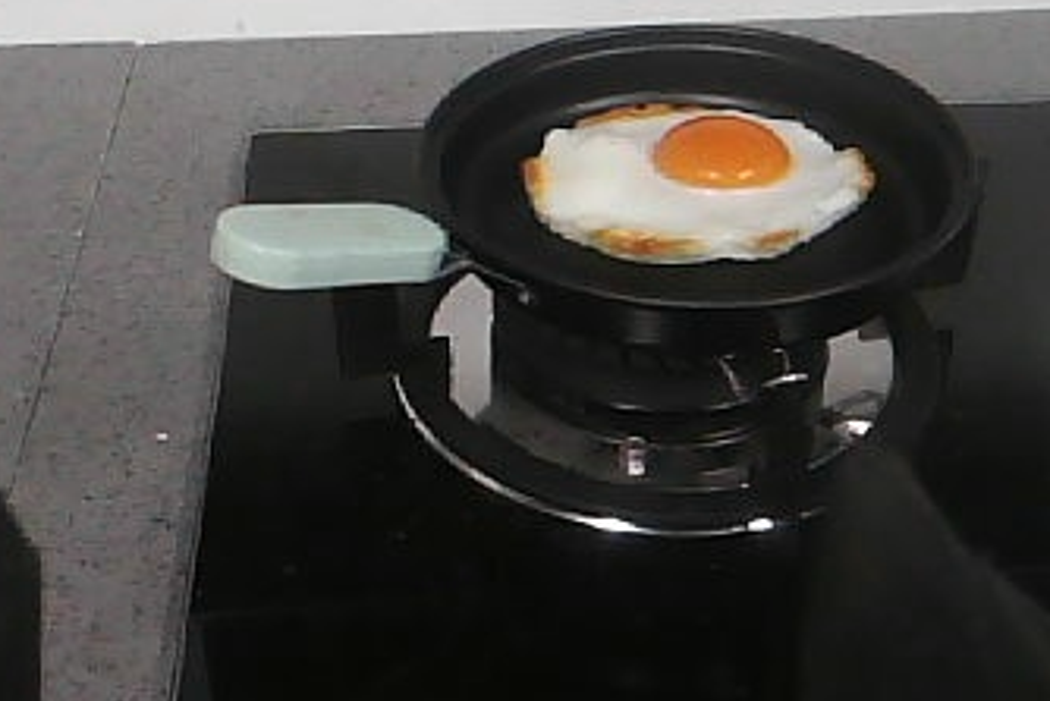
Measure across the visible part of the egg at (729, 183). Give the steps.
Actual span ≈ 10.6 cm
Edges: (526, 183), (872, 183)
Apparent span = 872 - 526 = 346 px
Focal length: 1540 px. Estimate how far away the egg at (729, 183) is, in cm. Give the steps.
Depth = focal length × actual span / apparent span = 1540 × 10.6 / 346 = 47.2 cm
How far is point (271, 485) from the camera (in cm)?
47.4
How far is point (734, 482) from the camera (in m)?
0.455
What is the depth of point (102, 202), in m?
0.623
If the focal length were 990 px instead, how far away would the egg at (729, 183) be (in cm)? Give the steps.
Depth = focal length × actual span / apparent span = 990 × 10.6 / 346 = 30.3 cm
